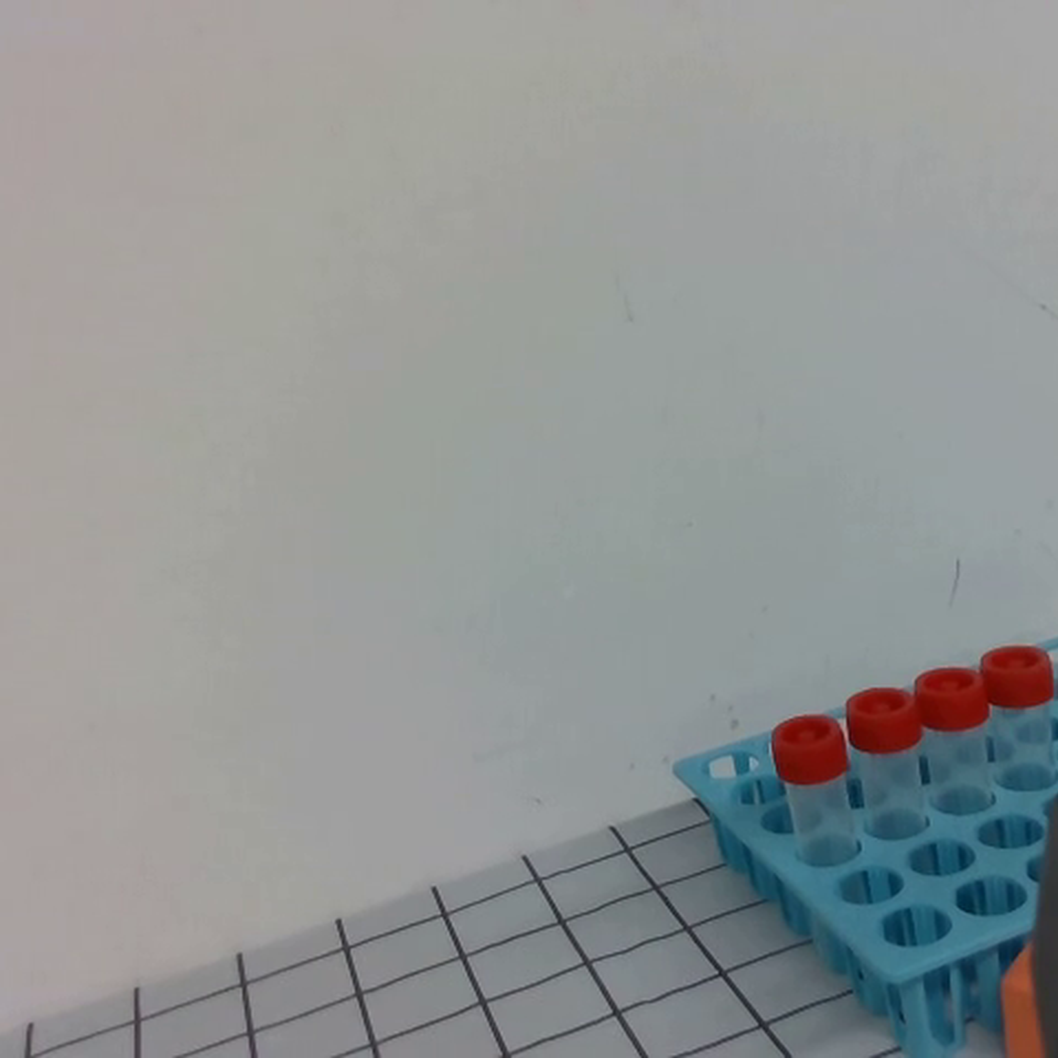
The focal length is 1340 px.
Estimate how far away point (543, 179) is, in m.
0.584
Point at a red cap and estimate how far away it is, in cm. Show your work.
Pixel: (810, 743)
Endpoints: (772, 755), (844, 745)
Apparent span = √((844 − 772)² + (755 − 745)²) = 73 px
Real span ≈ 2.7 cm
Distance = focal length × real span ÷ apparent span = 1340 × 2.7 ÷ 73 = 49.6 cm
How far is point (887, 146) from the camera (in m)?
0.640
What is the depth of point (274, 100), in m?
0.538
